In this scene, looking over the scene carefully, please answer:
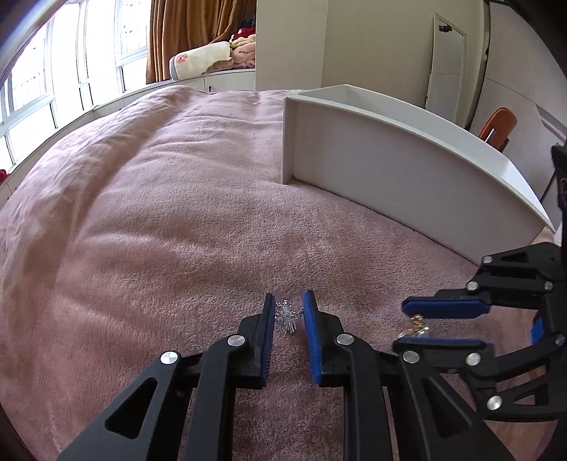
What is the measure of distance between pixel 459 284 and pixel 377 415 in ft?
0.590

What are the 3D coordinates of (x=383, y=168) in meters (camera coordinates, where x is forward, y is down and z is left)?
(0.172, -0.068, -0.087)

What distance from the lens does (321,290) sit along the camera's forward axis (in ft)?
0.473

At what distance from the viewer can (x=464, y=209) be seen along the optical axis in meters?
0.146

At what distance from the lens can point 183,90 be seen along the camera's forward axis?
1.600 feet

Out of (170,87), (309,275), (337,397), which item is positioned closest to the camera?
(337,397)

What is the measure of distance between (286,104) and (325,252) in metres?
0.134

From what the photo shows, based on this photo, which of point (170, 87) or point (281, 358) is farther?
point (170, 87)

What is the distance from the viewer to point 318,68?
0.928 m

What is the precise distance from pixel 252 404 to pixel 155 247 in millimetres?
126

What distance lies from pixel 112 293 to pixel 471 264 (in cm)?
32.8

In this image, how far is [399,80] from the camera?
1.006 metres

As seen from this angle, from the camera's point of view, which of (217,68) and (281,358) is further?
(217,68)

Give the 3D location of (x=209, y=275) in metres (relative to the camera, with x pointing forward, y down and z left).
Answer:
(0.139, 0.020, 0.051)

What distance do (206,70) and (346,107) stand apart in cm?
154.7

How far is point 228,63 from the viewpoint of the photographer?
1073 millimetres

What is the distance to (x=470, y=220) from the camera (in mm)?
148

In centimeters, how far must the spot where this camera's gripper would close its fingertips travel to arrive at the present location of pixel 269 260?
3.6

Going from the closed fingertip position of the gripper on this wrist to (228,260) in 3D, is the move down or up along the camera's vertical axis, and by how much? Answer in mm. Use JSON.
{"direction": "up", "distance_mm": 24}

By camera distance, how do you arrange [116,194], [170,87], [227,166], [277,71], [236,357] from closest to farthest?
[236,357], [116,194], [227,166], [170,87], [277,71]

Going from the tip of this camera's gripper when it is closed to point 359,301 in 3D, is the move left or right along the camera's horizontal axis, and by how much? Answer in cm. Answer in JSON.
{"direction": "right", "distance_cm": 5.1}

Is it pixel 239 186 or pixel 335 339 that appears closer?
pixel 335 339

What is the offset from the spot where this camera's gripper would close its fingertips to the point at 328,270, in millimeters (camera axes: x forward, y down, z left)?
(24, -17, -31)

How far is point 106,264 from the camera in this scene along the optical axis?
12.6cm

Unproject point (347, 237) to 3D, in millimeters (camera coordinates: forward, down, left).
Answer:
(177, -6, -51)

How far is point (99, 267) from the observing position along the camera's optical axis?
0.405 ft

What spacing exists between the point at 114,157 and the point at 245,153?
0.646ft
